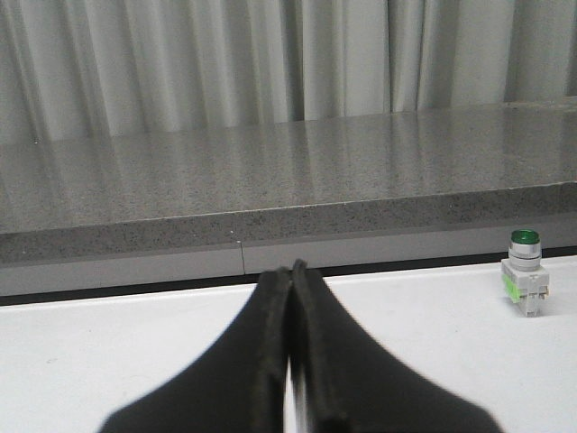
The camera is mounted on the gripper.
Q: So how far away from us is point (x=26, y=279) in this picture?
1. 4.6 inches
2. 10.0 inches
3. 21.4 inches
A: 3.
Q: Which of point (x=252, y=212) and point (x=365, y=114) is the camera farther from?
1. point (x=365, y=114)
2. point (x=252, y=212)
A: 1.
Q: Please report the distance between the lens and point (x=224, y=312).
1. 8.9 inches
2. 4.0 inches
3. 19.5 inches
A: 3.
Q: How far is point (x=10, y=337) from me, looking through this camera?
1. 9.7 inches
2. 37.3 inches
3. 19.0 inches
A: 3.
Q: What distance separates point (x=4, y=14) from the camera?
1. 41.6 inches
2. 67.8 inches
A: 1.
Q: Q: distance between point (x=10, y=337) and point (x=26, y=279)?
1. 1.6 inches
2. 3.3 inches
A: 2.
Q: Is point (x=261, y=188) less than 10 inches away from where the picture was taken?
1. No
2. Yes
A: 1.
